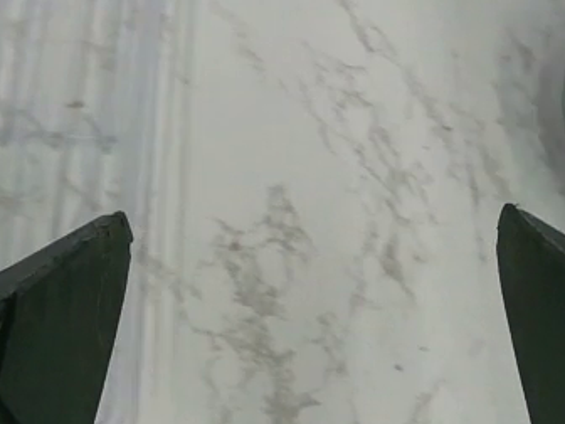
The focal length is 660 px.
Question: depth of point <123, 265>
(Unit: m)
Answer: 0.149 meters

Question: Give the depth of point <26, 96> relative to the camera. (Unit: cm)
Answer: 45.0 centimeters

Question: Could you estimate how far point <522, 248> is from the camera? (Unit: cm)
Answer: 13.0 centimeters

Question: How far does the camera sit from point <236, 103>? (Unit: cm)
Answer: 48.2 centimeters

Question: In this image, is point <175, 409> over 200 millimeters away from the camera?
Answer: yep

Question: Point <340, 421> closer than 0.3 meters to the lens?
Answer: nope

